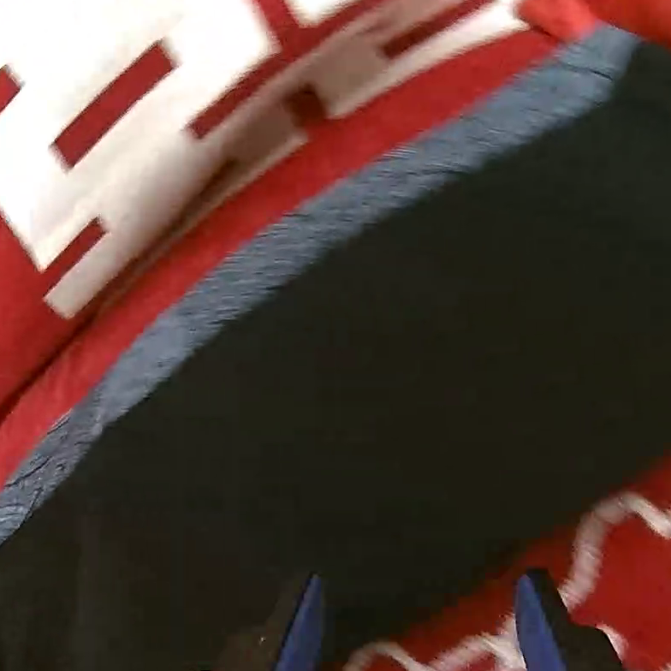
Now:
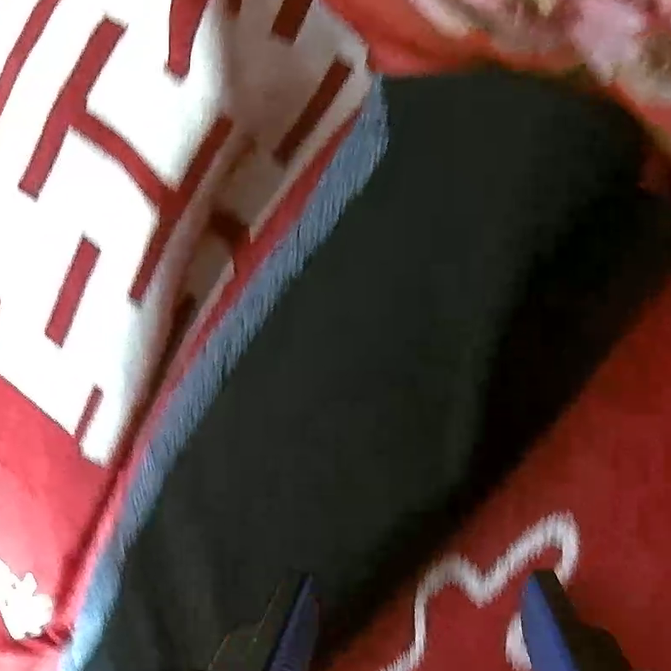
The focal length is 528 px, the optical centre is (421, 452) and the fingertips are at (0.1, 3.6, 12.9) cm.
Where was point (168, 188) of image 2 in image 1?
[298, 27]
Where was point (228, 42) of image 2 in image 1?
out of view
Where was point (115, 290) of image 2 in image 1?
[172, 116]
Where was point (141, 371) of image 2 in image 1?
[158, 218]
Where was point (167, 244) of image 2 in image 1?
[263, 86]
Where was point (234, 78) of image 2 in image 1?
out of view
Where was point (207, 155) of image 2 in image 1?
[355, 12]
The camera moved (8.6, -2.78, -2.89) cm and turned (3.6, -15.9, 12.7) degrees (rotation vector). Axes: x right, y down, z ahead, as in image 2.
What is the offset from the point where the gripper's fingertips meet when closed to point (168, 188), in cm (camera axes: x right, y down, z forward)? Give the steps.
Match in image 1: (298, 27)
Lens distortion: large, but it mostly cancels out here
With the camera's turn undone = (298, 27) rotated by (-3.6, 15.9, -12.7) degrees = (369, 115)
Disparity in x = 369 - 168 = 201 px
Pixels from centre = 369 - 421 = -52 px
Depth = (focal length × move right - pixels from centre × move ahead) / disparity = (528 × 8.6 - (-52) × (-2.89)) / 201 = (4540.8 - 150.28) / 201 = 4390.52 / 201 = 21.8 cm
Right of the camera ≈ -12.7 cm
Down from the camera ≈ -13.2 cm
From the fingertips = (right, down, depth) - fingertips = (-12.7, -13.2, 21.8) - (0.1, 3.6, 12.9) = (-12.8, -16.8, 8.9) cm
Would the fingertips close on that exact spot? no
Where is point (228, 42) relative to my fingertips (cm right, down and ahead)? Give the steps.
Match in image 1: out of view, so can't triangulate
Depth ≈ 18.9 cm
Right of the camera ≈ -9.5 cm
Down from the camera ≈ -20.3 cm
From the fingertips = (right, down, depth) - fingertips = (-9.5, -20.3, 18.9) - (0.1, 3.6, 12.9) = (-9.6, -23.9, 6.0) cm
Would the fingertips close on that exact spot? no
